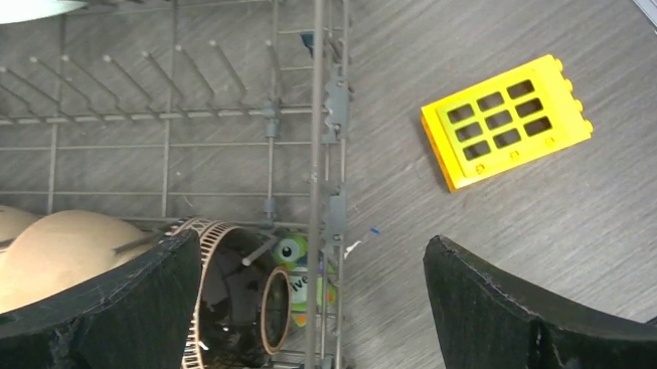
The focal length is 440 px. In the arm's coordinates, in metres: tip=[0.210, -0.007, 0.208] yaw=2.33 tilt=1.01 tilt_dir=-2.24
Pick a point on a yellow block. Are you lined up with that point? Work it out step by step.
Yellow block: at (507, 118)
Going straight down, the gripper lands at: (371, 244)
Error right in the image ~ 0.099 m
Error up in the image ~ 0.087 m
Image right, in the arm's axes = (cos(yaw), sin(yaw)) = (cos(2.33), sin(2.33)) = (-0.688, 0.725)
Image up, in the arm's axes = (-sin(yaw), cos(yaw)) = (-0.725, -0.688)
Move = error right * image right + error up * image up = 0.099 * (-0.688, 0.725) + 0.087 * (-0.725, -0.688) = (-0.131, 0.012) m
New position = tip + move = (0.210, -0.007) + (-0.131, 0.012) = (0.079, 0.005) m
Length of the move = sqrt((-0.131)**2 + 0.012**2) = 0.132 m
Lined up (within 0.02 m)? 0.132 >= 0.02, so no
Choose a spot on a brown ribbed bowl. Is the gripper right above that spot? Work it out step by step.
Brown ribbed bowl: at (231, 308)
Going straight down, the gripper lands at: (371, 244)
Error right in the image ~ -0.062 m
Error up in the image ~ -0.033 m
Image right, in the arm's axes = (cos(yaw), sin(yaw)) = (cos(2.33), sin(2.33)) = (-0.688, 0.725)
Image up, in the arm's axes = (-sin(yaw), cos(yaw)) = (-0.725, -0.688)
Move = error right * image right + error up * image up = -0.062 * (-0.688, 0.725) + (-0.033) * (-0.725, -0.688) = (0.067, -0.022) m
New position = tip + move = (0.210, -0.007) + (0.067, -0.022) = (0.277, -0.029) m
Length of the move = sqrt(0.067**2 + (-0.022)**2) = 0.071 m
Lined up (within 0.02 m)? 0.071 >= 0.02, so no
